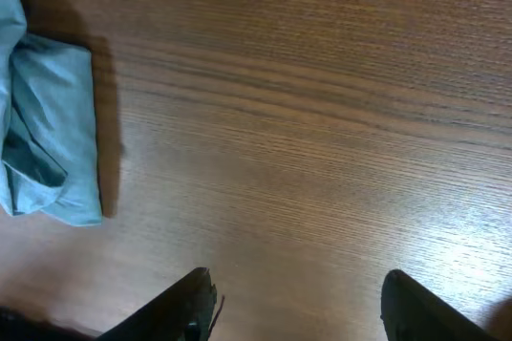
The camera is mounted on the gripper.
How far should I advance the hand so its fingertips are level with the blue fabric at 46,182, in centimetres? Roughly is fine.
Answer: 14
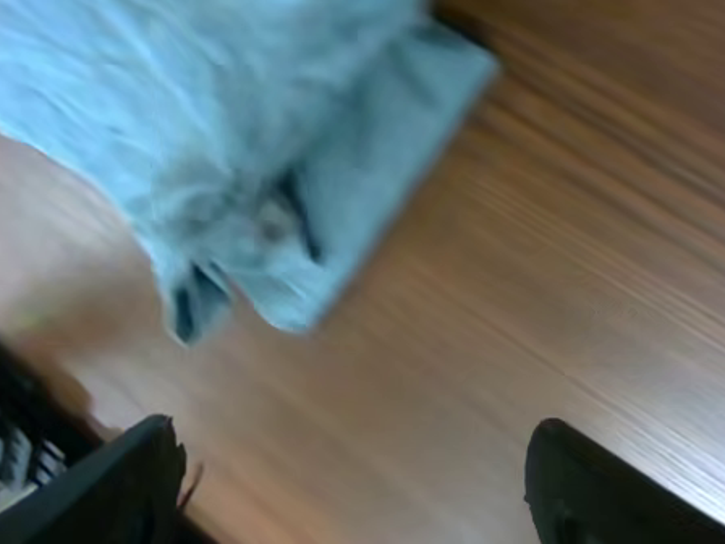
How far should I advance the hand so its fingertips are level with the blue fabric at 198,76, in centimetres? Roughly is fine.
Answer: 15
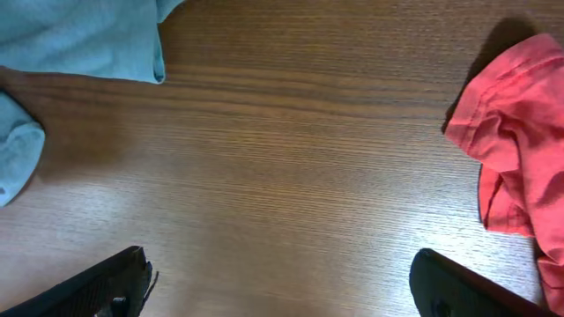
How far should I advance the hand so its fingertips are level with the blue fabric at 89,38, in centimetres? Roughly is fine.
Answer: 17
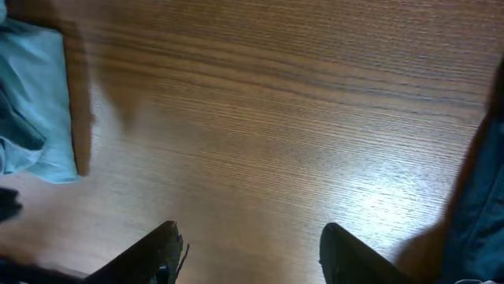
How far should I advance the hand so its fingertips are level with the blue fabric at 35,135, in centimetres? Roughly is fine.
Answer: 14
